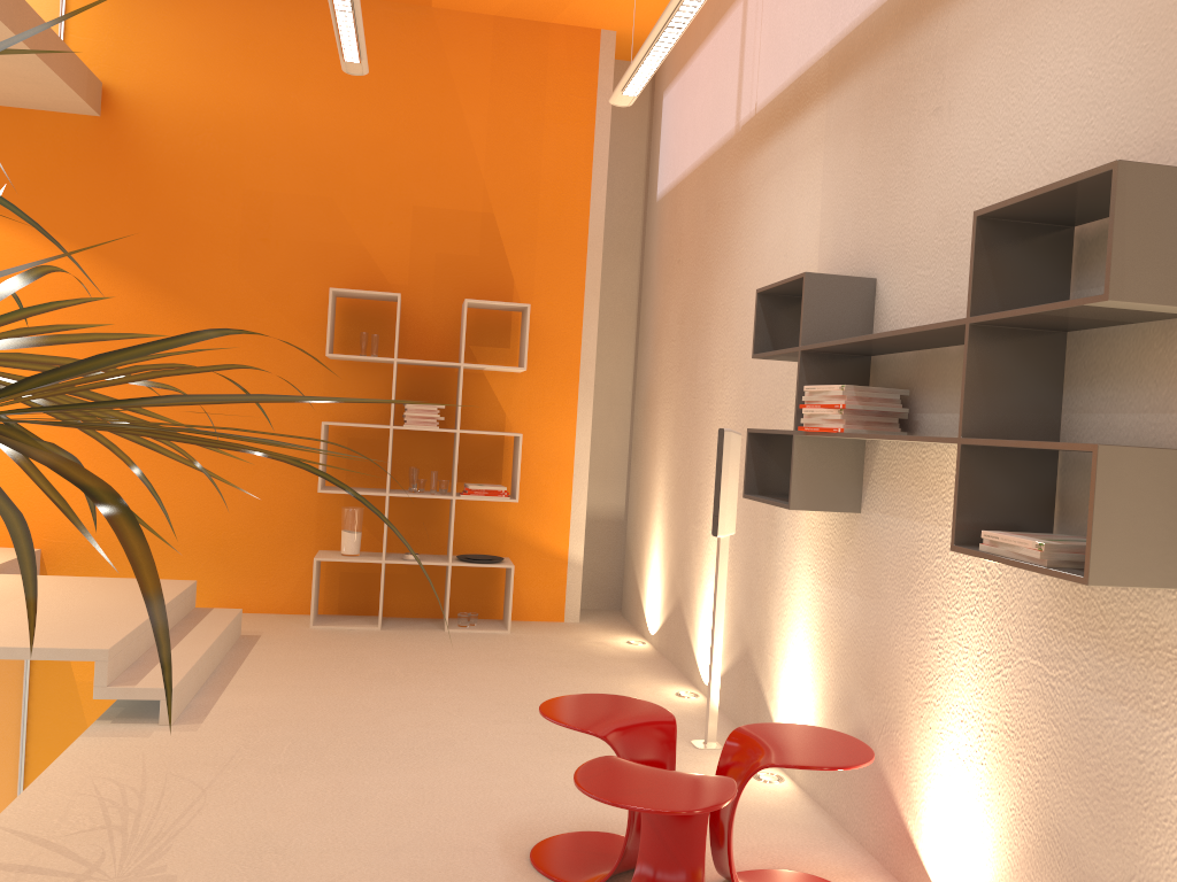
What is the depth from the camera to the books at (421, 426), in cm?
620.4
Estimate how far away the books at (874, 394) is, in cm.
316.9
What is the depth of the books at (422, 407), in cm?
620.6
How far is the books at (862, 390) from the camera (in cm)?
316.8
